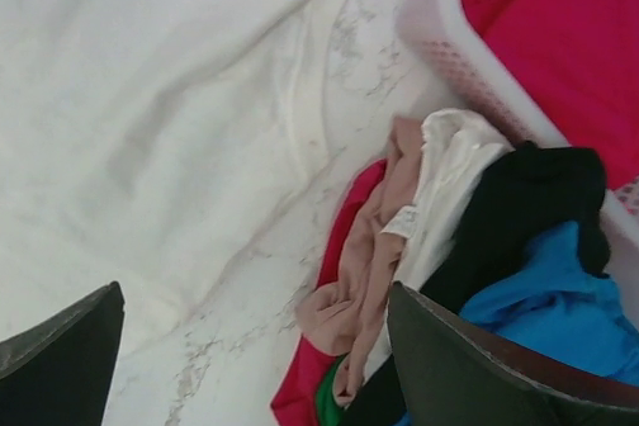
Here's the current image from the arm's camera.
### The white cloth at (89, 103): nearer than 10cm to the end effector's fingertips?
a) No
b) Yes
a

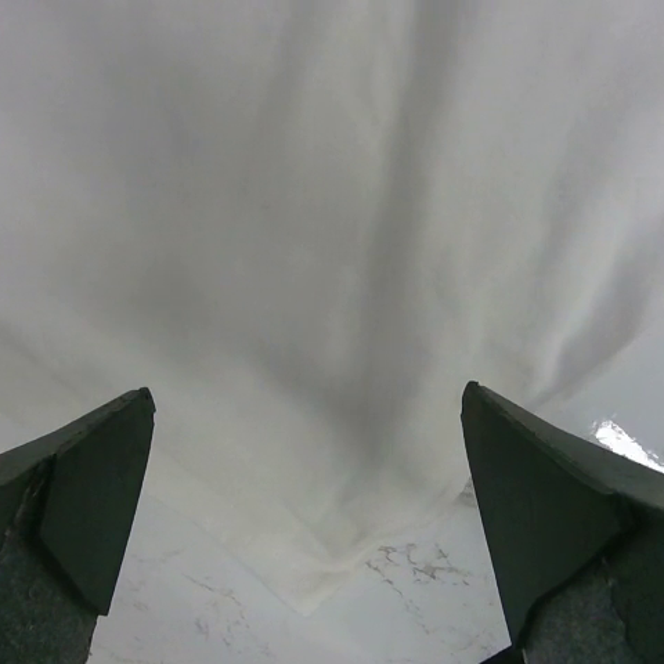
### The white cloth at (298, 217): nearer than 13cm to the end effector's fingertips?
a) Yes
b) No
a

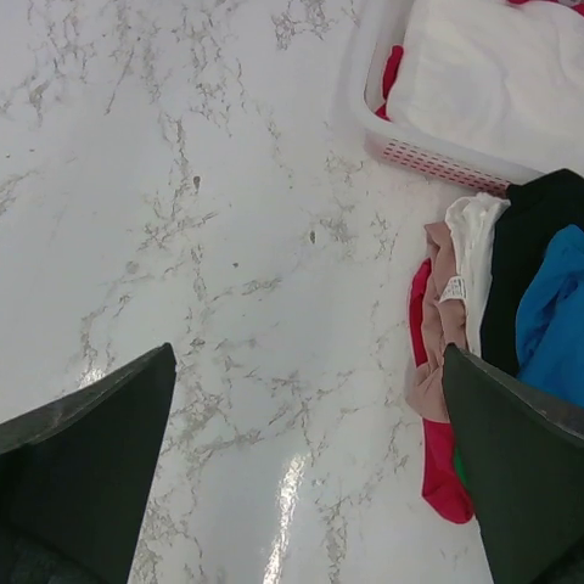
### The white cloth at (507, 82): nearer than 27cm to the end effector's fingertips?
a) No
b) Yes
a

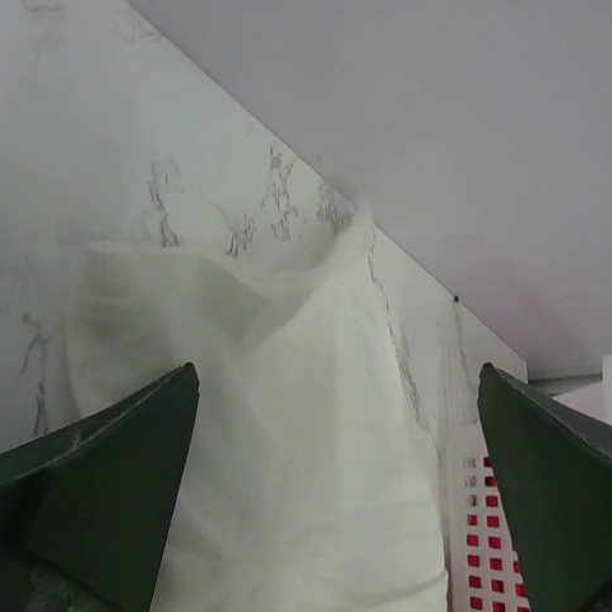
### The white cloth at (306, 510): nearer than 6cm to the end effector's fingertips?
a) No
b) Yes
a

